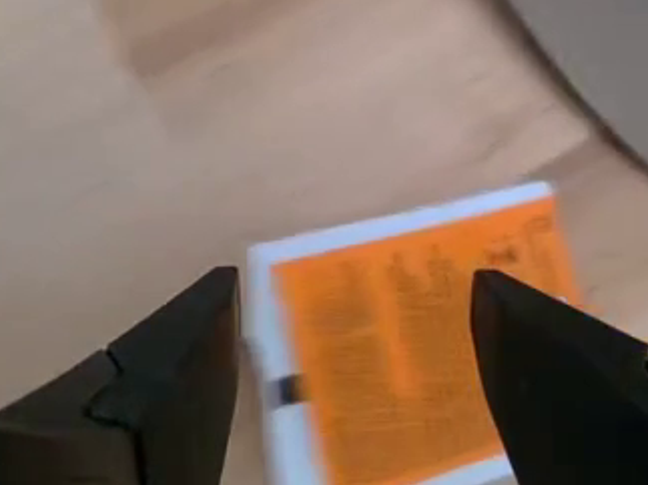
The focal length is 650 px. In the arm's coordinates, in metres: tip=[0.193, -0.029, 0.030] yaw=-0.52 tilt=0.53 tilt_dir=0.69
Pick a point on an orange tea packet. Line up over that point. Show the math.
Orange tea packet: at (412, 349)
Going straight down, the gripper lands at: (308, 298)
Gap right in the picture ≈ 0.024 m
Gap up in the picture ≈ -0.012 m
Picture right, in the arm's axes = (cos(yaw), sin(yaw)) = (cos(-0.52), sin(-0.52)) = (0.868, -0.497)
Picture up, in the arm's axes = (-sin(yaw), cos(yaw)) = (0.497, 0.868)
Move = gap right * picture right + gap up * picture up = 0.024 * (0.868, -0.497) + (-0.012) * (0.497, 0.868) = (0.015, -0.022) m
Goal = tip + move = (0.193, -0.029) + (0.015, -0.022) = (0.208, -0.051) m
Length of the move = sqrt(0.015^2 + (-0.022)^2) = 0.027 m
Already lined up (within 0.02 m)? 0.027 >= 0.02, so no
